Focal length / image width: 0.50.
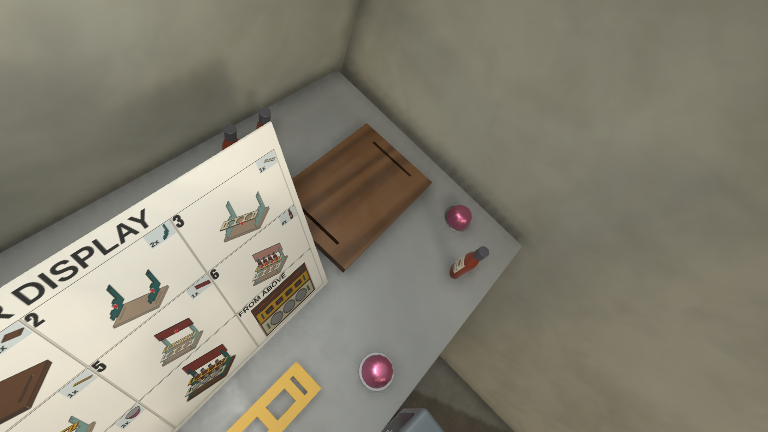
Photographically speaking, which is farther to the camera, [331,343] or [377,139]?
[377,139]

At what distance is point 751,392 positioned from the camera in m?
0.68

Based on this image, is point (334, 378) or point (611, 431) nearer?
point (334, 378)

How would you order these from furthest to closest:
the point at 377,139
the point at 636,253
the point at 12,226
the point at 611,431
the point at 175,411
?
the point at 611,431 > the point at 377,139 > the point at 636,253 > the point at 12,226 > the point at 175,411

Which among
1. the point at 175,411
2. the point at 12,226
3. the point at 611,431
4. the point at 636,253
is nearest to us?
the point at 175,411

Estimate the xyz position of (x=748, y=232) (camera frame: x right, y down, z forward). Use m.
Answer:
(0.495, 0.022, 0.532)

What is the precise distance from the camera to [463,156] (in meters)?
0.79

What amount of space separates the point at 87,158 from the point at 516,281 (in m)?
0.84

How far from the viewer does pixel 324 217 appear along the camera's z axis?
0.68 meters

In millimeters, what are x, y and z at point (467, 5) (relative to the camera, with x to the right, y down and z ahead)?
(129, -325, 604)

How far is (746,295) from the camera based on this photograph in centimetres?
58.4

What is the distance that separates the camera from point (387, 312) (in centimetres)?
65.7

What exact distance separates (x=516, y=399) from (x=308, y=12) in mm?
1242

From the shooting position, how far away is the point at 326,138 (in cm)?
77.2

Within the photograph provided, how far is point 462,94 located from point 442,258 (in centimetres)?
30.2

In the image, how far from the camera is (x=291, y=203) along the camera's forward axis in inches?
19.98

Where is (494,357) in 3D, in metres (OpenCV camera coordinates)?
(0.337, 0.432, 1.197)

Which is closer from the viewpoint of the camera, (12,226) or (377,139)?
(12,226)

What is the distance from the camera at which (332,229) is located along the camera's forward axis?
0.67 m

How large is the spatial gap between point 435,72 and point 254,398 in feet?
2.00

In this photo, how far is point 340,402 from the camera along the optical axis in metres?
0.58

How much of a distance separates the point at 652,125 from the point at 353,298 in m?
0.50

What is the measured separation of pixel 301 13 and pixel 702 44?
55.0 cm
